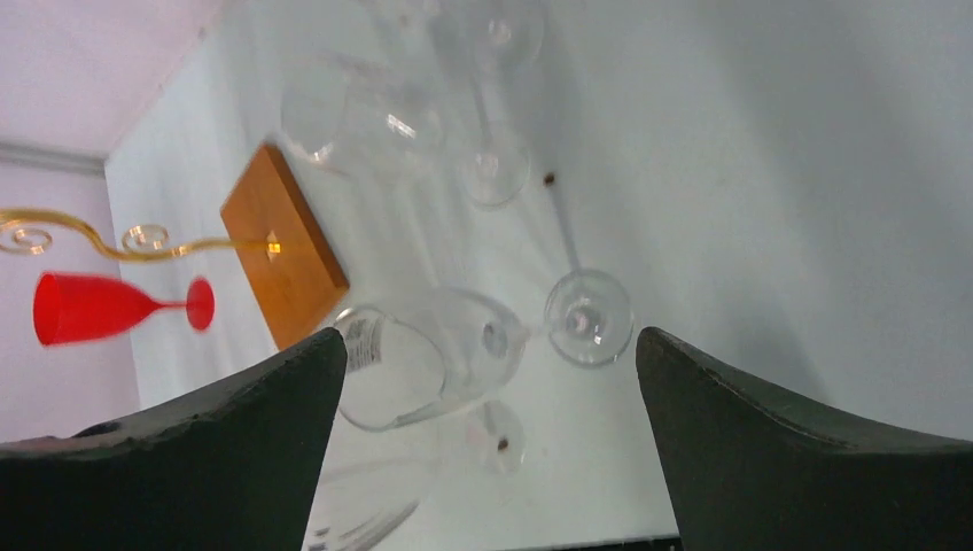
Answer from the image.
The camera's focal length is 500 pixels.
The side offset from the fingertips to the gold curl at (34, 240) works out to 358 mm to the left.
Projected onto the approach axis, the distance from the fingertips to the gold curl at (34, 240) comes to 185 mm.
